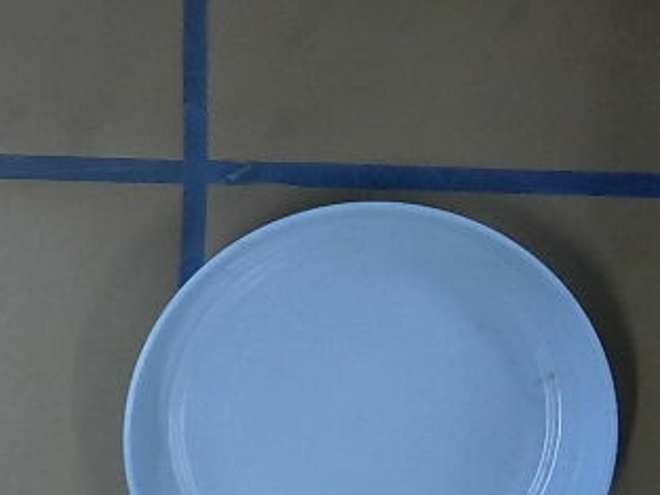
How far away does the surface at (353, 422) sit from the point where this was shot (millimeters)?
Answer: Seen from the camera, the surface at (353, 422) lies at a depth of 421 mm.
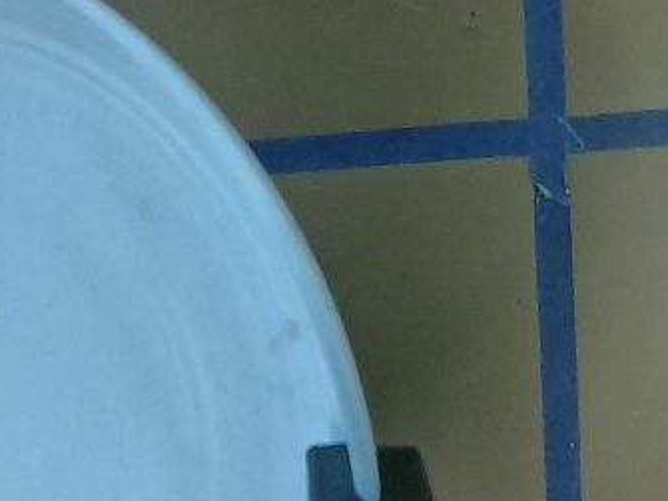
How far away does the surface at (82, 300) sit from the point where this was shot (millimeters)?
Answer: Seen from the camera, the surface at (82, 300) lies at a depth of 171 mm.
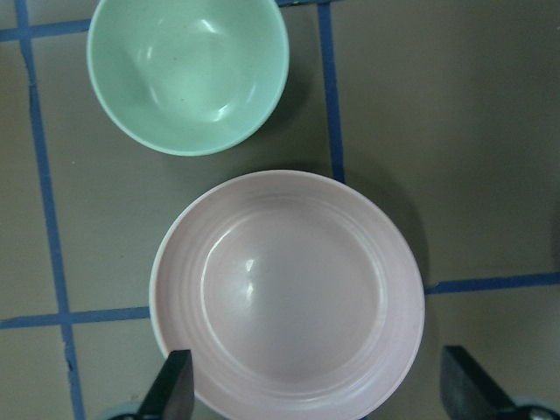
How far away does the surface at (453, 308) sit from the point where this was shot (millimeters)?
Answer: Seen from the camera, the surface at (453, 308) lies at a depth of 322 mm.
